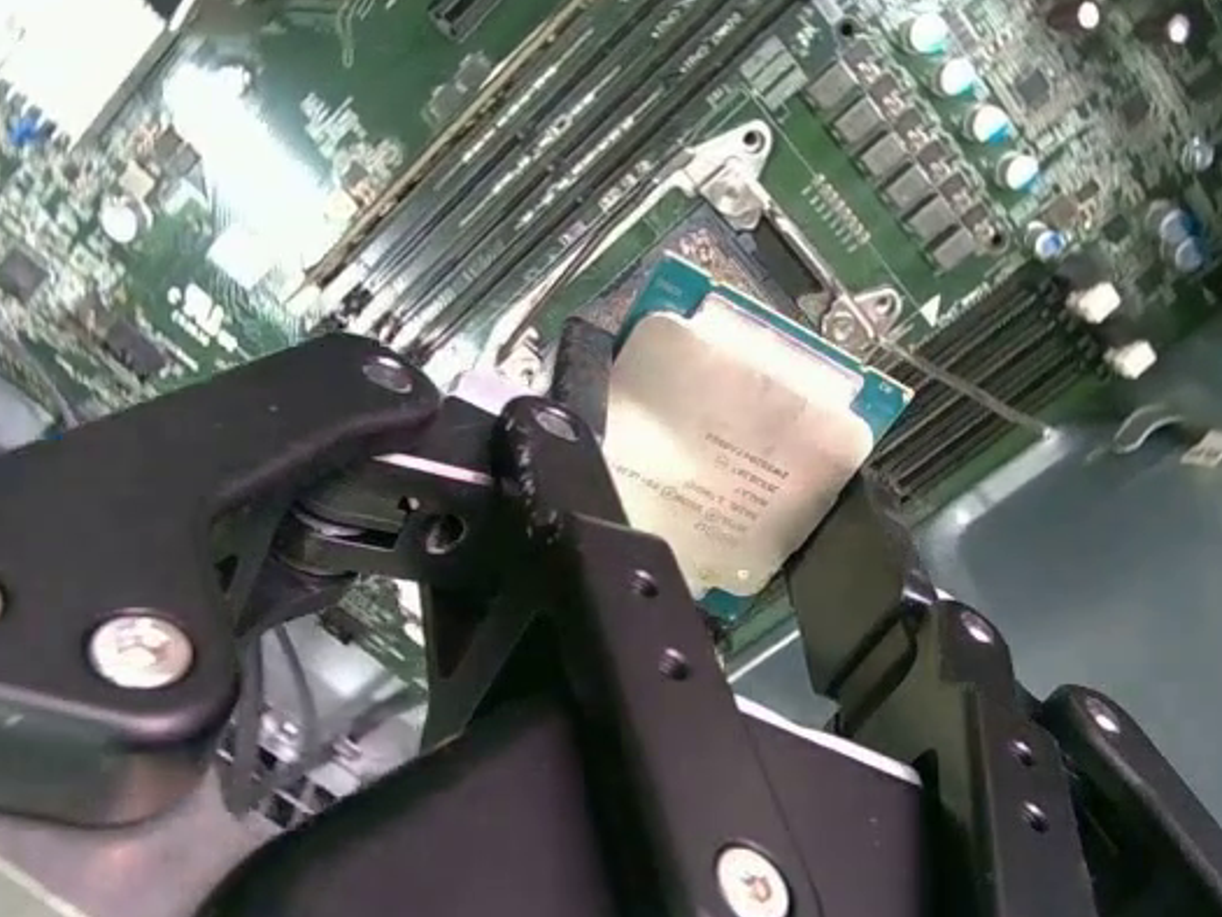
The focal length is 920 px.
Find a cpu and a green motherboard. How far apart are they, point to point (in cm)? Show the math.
Cpu: at (741, 450), depth ≈ 14.3 cm
Green motherboard: at (611, 77), depth ≈ 21.9 cm
Gap across the image ≈ 9.5 cm
Depth gap = 21.9 − 14.3 = 7.6 cm
Distance = √(gap across the image² + depth gap²) = √(9.5² + 7.6²) = 12.2 cm
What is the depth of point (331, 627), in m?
0.291
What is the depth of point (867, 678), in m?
0.124
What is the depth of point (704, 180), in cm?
22.9
